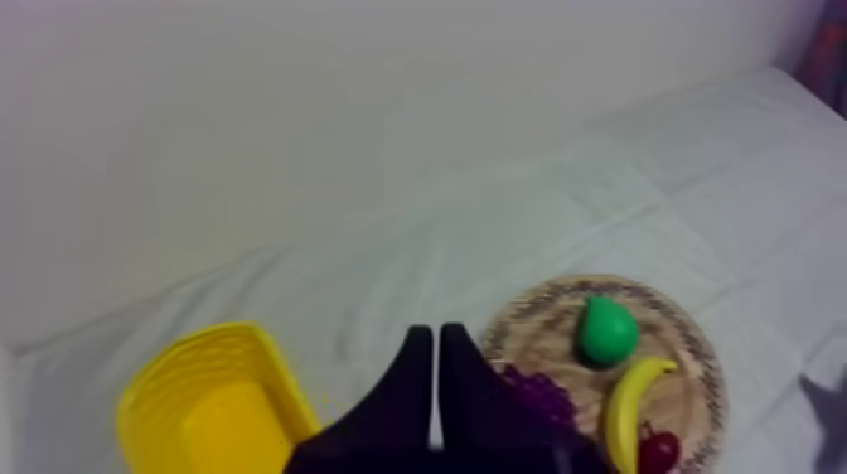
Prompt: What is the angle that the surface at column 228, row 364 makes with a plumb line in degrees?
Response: 6°.

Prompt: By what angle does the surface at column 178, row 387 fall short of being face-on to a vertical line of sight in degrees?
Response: 87°.

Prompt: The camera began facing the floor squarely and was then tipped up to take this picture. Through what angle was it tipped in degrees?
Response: 39°.

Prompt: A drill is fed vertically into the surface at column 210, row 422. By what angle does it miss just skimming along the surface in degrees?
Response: 87°.

